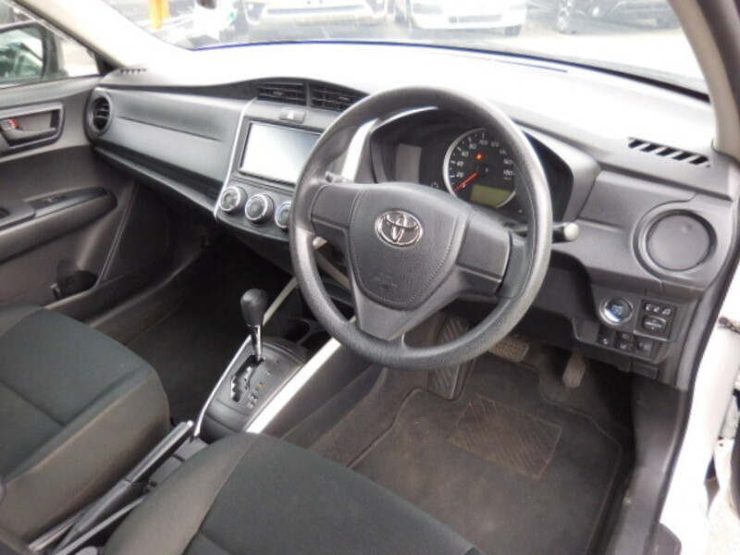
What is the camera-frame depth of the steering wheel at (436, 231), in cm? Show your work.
Edge pixels: (420, 86), (420, 370)
Actual size across the line of sight ≈ 38.9 cm
Size in pixels = 370 − 86 = 284 px
Focal length ≈ 530 px
Depth = focal length × actual size / size in pixels = 530 × 38.9 / 284 = 72.6 cm
